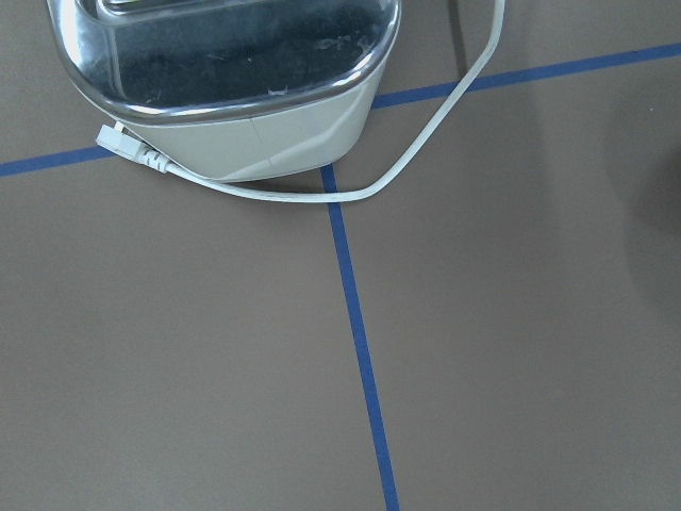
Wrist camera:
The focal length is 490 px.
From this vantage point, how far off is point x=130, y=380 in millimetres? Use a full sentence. Point x=130, y=380 sits 383 millimeters from the camera.
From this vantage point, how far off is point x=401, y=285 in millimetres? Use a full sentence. Point x=401, y=285 sits 394 millimeters from the camera.
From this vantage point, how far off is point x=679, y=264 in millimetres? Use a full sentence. Point x=679, y=264 sits 404 millimeters from the camera.
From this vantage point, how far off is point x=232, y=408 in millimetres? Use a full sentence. Point x=232, y=408 sits 386 millimeters from the camera.
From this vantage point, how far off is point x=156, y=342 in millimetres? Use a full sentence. Point x=156, y=342 sits 384 millimeters from the camera.
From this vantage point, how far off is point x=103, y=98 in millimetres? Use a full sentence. Point x=103, y=98 sits 207 millimeters from the camera.
